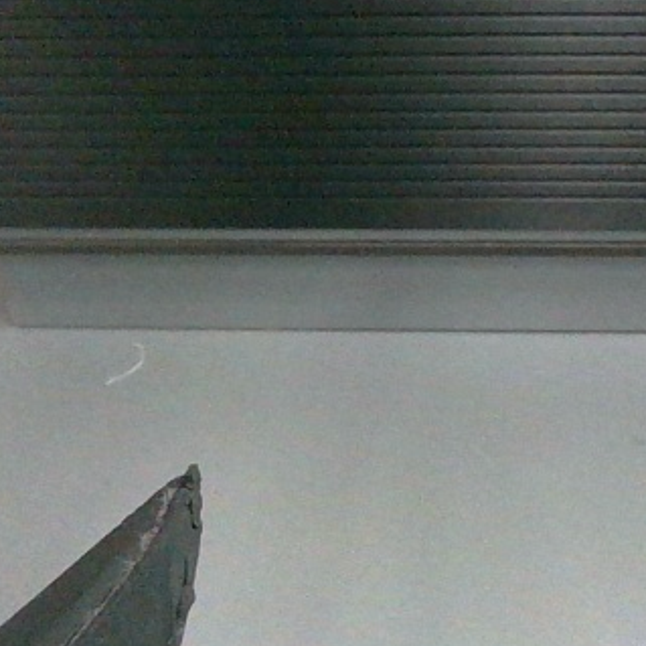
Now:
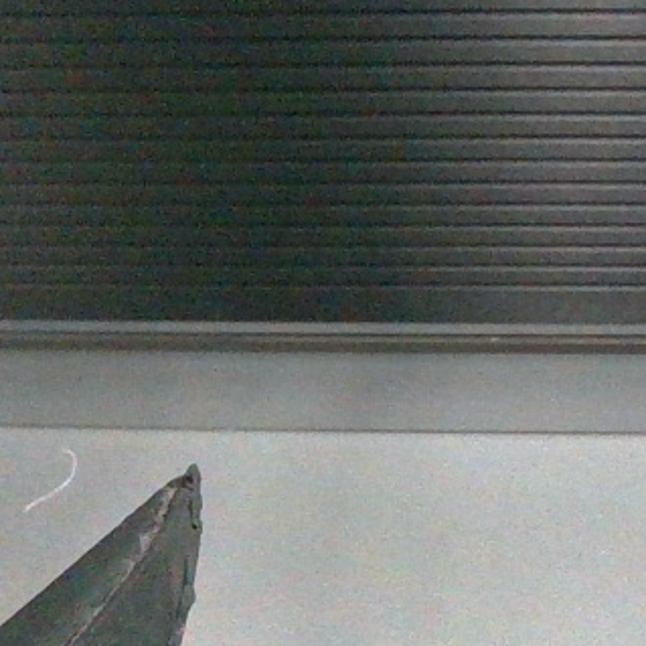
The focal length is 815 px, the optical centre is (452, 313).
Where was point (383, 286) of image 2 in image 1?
[399, 198]
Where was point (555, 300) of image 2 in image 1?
[538, 210]
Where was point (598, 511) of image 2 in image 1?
[574, 387]
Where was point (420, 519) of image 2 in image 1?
[428, 392]
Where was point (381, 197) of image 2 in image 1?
[399, 123]
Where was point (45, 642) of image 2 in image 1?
on the gripper
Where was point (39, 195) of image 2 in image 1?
[124, 121]
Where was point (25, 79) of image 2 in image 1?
[118, 25]
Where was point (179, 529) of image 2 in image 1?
on the gripper
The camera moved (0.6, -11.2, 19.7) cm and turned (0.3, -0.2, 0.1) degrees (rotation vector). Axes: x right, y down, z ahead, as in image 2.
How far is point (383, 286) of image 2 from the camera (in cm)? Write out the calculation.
Match in image 1: (399, 198)
Lens distortion: small
Corrected for the turn = (399, 198) rotated by (-0.3, 0.2, -0.1) degrees = (402, 202)
Shift in y = 202 - 286 = -84 px
Pixels from centre = 202 - 313 = -111 px
Depth = (focal length · move down - pixels from centre · move ahead) / shift = (815 · (-11.2) - (-111) · 19.7) / (-84) = (-9128 - (-2186.7)) / (-84) = -6941.3 / (-84) = 82.6 cm
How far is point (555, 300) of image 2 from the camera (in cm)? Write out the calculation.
Match in image 1: (538, 210)
Lens distortion: small
Corrected for the turn = (538, 210) rotated by (-0.3, 0.2, -0.1) degrees = (541, 214)
Shift in y = 214 - 300 = -86 px
Pixels from centre = 214 - 313 = -99 px
Depth = (focal length · move down - pixels from centre · move ahead) / shift = (815 · (-11.2) - (-99) · 19.7) / (-86) = (-9128 - (-1950.3)) / (-86) = -7177.7 / (-86) = 83.5 cm
